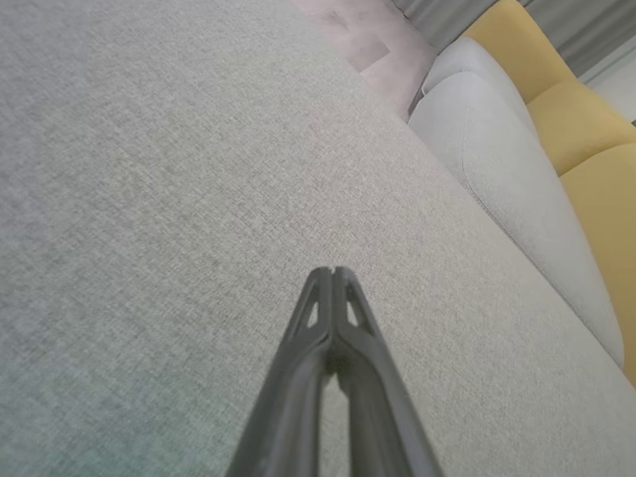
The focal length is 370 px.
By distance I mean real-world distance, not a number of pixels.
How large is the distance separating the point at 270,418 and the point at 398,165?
0.264 metres

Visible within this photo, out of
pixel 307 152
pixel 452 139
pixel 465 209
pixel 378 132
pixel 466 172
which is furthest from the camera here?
pixel 452 139

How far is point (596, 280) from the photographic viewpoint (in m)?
0.741

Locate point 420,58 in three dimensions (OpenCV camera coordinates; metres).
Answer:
(0.725, -1.269, 2.633)

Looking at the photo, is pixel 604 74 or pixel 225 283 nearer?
pixel 225 283

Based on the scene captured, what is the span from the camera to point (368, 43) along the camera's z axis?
194.8cm

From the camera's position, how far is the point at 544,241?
0.643 m

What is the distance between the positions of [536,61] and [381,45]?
1067mm

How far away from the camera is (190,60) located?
20.3 cm

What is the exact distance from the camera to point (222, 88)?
20.6 cm

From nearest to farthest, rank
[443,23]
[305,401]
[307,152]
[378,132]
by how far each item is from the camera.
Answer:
[305,401] < [307,152] < [378,132] < [443,23]

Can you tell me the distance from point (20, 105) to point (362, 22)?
90.35 inches

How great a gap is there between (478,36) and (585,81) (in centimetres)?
111.1

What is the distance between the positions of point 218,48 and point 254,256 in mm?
142

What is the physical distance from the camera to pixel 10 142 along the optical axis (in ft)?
0.410

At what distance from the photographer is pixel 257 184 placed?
0.601ft

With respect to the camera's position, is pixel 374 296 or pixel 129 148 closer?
pixel 129 148

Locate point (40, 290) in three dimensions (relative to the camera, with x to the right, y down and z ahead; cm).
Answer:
(-8.2, 1.5, 11.0)

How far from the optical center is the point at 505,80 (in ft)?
6.507

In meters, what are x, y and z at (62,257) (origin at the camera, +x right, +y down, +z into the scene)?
(-0.080, 0.006, 0.118)

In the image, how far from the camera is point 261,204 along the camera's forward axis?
17.8 cm

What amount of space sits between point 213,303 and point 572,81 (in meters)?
2.833

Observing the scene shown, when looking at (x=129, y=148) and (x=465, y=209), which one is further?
(x=465, y=209)
